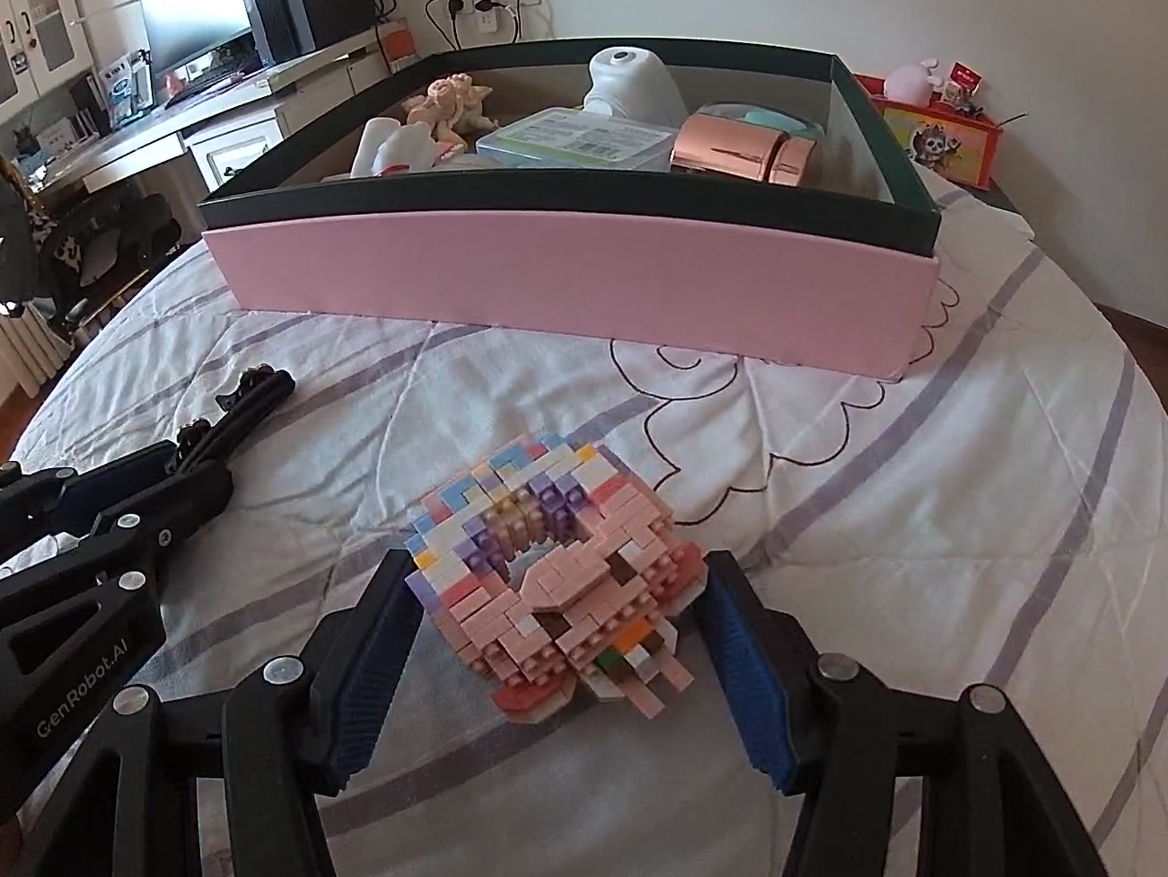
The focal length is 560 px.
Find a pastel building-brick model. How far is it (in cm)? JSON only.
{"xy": [592, 608], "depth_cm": 9.3}
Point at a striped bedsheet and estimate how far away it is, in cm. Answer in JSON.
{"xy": [996, 515], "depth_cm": 11.5}
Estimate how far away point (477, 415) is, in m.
0.166
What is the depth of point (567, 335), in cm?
18.7
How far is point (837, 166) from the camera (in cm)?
25.5
